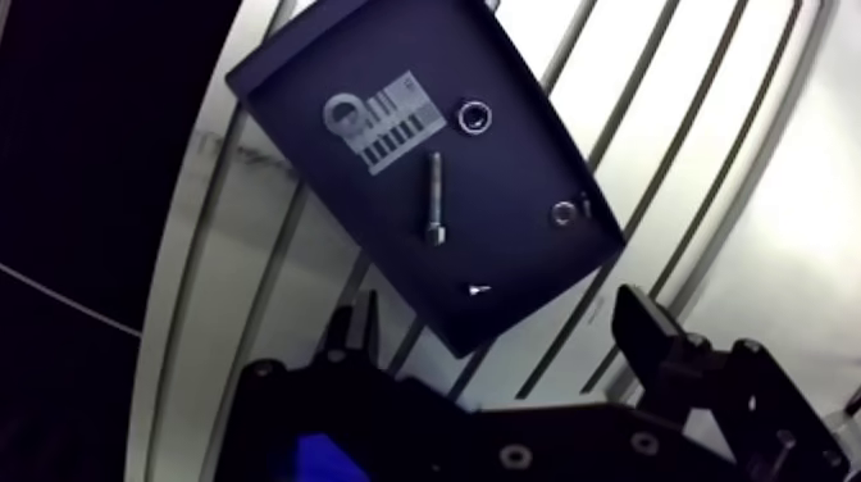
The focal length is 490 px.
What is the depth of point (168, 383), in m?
0.325
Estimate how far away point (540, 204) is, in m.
0.286
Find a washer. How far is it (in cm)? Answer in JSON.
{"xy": [565, 212], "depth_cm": 28.9}
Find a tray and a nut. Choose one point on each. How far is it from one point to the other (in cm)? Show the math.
Tray: pixel (525, 160), depth ≈ 27.5 cm
Nut: pixel (472, 117), depth ≈ 25.7 cm
Gap across the image ≈ 3.9 cm
Depth gap = 27.5 - 25.7 = 1.8 cm
Distance = √(gap across the image² + depth gap²) = √(3.9² + 1.8²) = 4.3 cm
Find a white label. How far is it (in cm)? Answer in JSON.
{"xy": [382, 119], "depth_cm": 25.9}
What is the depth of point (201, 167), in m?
0.265
